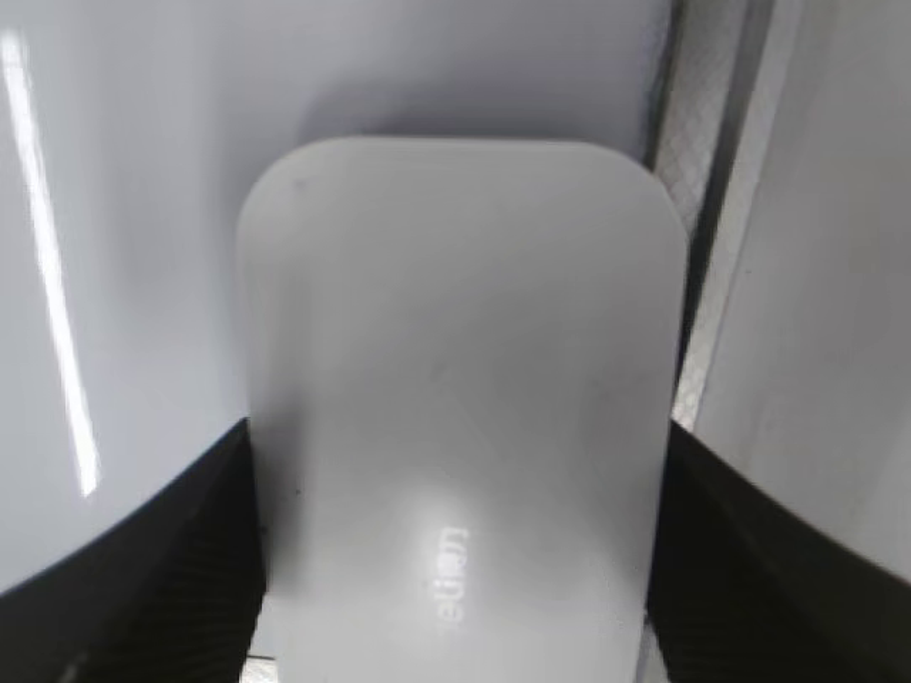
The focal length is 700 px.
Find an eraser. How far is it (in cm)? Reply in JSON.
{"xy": [456, 413], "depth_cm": 9.7}
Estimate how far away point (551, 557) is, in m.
0.102
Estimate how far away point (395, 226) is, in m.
0.092
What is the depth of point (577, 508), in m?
0.100
